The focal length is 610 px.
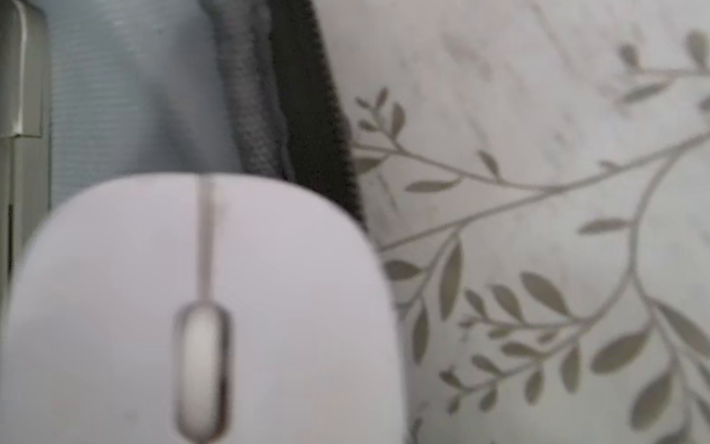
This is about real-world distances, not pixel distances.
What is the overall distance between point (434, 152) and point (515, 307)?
0.086 ft

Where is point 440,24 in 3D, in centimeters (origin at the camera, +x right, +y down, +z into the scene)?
(1.4, -3.2, 11.0)

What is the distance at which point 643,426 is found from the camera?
10.2 cm

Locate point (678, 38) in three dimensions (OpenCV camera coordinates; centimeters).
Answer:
(4.3, -2.5, 9.7)

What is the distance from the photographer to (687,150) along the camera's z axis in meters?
0.098

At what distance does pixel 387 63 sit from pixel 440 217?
0.027m

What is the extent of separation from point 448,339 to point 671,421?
30mm

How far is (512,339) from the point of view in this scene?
0.108 m

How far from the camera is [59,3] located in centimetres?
11.3

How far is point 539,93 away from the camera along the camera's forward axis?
0.105 m

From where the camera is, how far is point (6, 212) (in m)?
0.122

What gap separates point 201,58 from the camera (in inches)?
3.79

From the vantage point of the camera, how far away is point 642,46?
3.91 inches

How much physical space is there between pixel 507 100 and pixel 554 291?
2.8 centimetres
